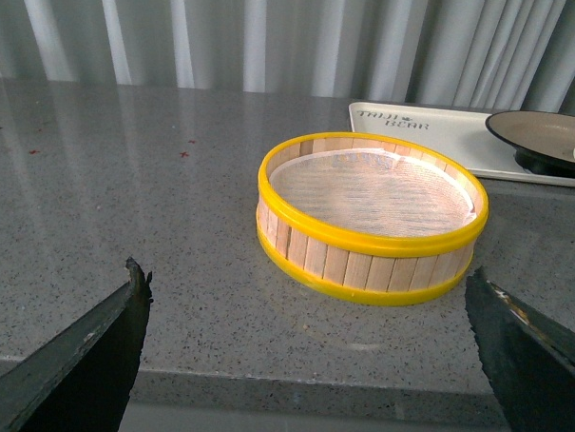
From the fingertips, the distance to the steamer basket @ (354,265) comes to 203 millimetres.
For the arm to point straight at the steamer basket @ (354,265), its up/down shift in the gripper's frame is 116 millimetres down.
